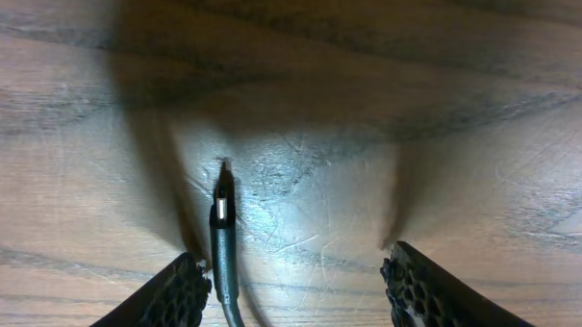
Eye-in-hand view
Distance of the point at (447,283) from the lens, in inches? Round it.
From where the picture was taken, the point at (447,283) is about 3 inches away.
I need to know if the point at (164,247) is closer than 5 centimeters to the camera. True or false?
false
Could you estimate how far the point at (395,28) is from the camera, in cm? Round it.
The point at (395,28) appears at a camera distance of 6 centimeters.
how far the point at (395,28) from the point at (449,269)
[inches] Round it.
The point at (395,28) and the point at (449,269) are 4 inches apart.
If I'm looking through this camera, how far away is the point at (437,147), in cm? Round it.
In this image, the depth of the point at (437,147) is roughly 8 centimeters.
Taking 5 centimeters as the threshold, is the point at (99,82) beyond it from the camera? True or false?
true
